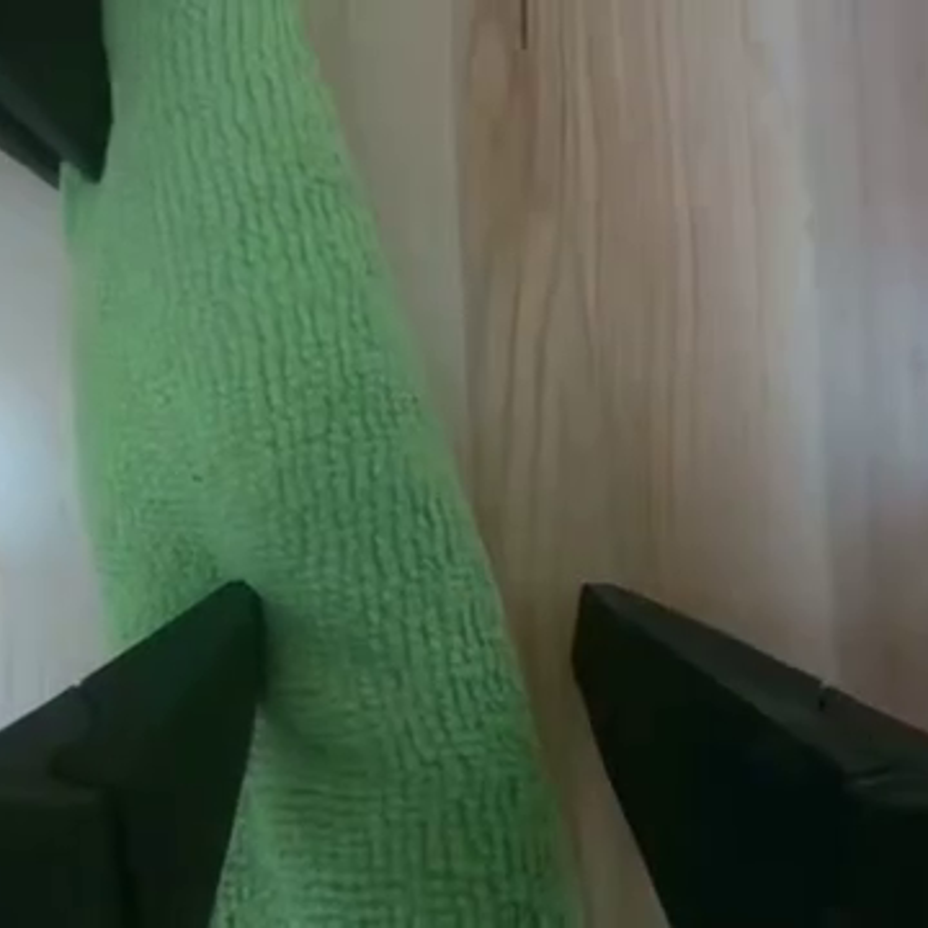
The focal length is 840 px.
Work out how the tool tip must move in its own frame to touch the green towel at column 269, row 467. [mm] 20 mm to the left, 18 mm up and 6 mm forward, gripper frame.
